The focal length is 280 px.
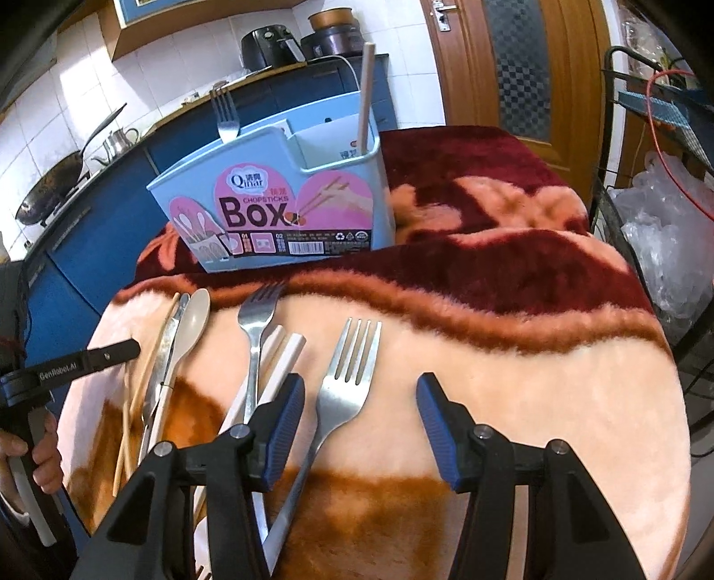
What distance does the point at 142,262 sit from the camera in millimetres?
318

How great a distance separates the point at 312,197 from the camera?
164mm

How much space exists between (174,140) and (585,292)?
87.9cm

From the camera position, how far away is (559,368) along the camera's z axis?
0.106m

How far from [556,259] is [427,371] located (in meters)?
0.116

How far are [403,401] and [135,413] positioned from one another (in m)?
0.199

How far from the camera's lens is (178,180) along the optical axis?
154 millimetres

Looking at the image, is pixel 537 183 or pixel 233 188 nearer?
pixel 233 188

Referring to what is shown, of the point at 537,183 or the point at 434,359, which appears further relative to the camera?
the point at 537,183

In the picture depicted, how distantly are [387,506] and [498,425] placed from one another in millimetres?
58

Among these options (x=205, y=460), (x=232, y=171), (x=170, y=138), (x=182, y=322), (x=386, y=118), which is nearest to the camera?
(x=205, y=460)

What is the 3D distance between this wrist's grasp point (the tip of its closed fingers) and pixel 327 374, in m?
0.018

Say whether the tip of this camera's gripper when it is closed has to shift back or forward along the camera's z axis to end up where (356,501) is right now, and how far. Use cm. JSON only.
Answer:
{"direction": "back", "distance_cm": 3.5}

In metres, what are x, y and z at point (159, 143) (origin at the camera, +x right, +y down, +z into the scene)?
(-0.532, -0.445, 0.485)

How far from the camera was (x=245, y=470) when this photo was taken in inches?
2.53

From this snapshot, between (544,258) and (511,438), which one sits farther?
(544,258)

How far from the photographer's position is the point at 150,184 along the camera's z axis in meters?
0.162

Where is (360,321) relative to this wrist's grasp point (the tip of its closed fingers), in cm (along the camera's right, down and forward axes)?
(0.0, -3.0, 2.3)

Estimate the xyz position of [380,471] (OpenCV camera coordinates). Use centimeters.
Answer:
(1.0, 6.9, 10.1)

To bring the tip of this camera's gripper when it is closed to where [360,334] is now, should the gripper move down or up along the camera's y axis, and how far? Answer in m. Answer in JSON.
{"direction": "up", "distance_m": 0.023}

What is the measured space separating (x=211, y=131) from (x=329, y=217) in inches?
29.31

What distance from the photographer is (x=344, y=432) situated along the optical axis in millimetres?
116

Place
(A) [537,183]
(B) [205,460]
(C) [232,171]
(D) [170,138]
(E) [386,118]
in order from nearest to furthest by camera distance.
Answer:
(B) [205,460] < (C) [232,171] < (A) [537,183] < (D) [170,138] < (E) [386,118]

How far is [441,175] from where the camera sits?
9.62 inches

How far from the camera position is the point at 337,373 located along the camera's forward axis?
5.31 inches

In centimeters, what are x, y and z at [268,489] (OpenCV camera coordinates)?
(-2.6, 5.2, 6.4)

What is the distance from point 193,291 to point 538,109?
1416 millimetres
